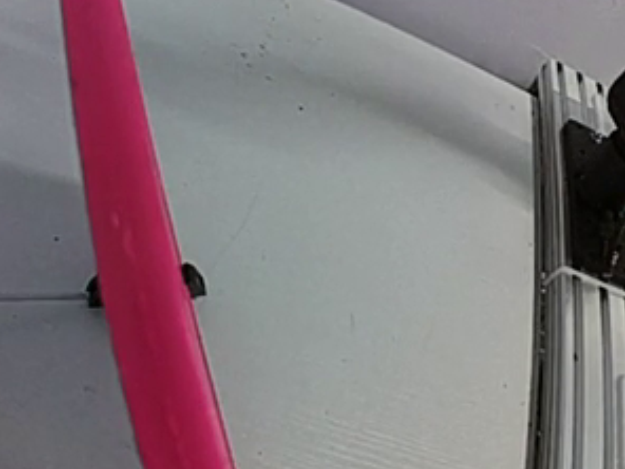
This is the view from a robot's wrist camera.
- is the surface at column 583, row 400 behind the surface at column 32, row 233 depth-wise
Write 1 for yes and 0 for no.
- 1
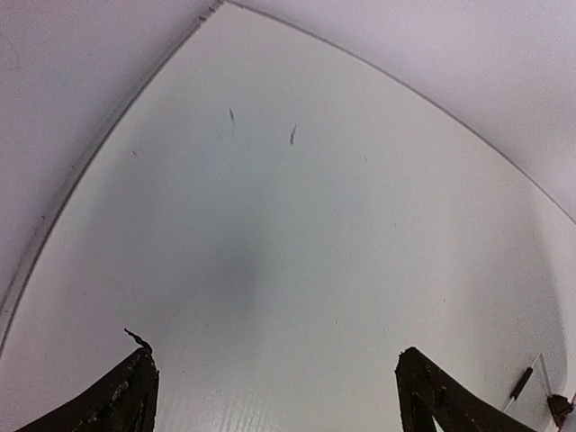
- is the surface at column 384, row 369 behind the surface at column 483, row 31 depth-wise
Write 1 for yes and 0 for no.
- 0
